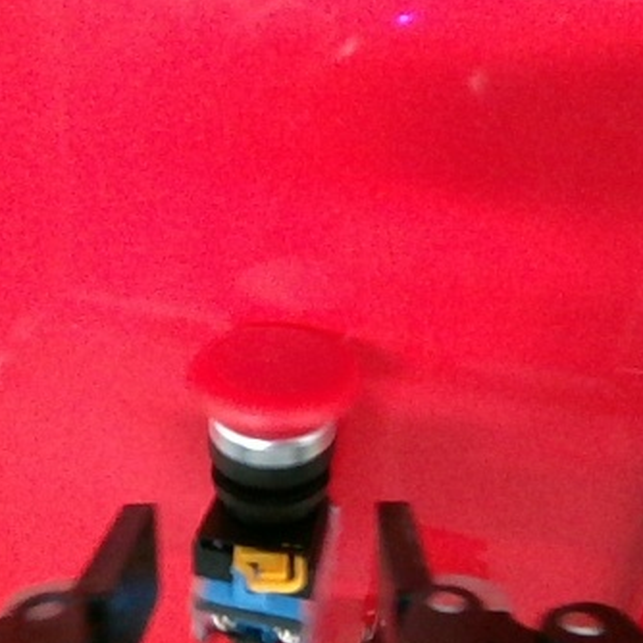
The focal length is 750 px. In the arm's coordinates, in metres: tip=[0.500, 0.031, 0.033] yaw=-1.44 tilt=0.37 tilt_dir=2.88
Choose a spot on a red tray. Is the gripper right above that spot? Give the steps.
Red tray: at (270, 112)
Going straight down, the gripper lands at: (267, 575)
Error right in the picture: about -0.002 m
Error up in the picture: about 0.095 m
Picture right, in the arm's axes = (cos(yaw), sin(yaw)) = (cos(-1.44), sin(-1.44)) = (0.130, -0.991)
Picture up, in the arm's axes = (-sin(yaw), cos(yaw)) = (0.991, 0.130)
Move = error right * picture right + error up * picture up = -0.002 * (0.130, -0.991) + 0.095 * (0.991, 0.130) = (0.094, 0.014) m
Goal = tip + move = (0.500, 0.031) + (0.094, 0.014) = (0.594, 0.045) m
Length of the move = sqrt(0.094^2 + 0.014^2) = 0.095 m
Lined up (within 0.02 m)? 0.095 >= 0.02, so no
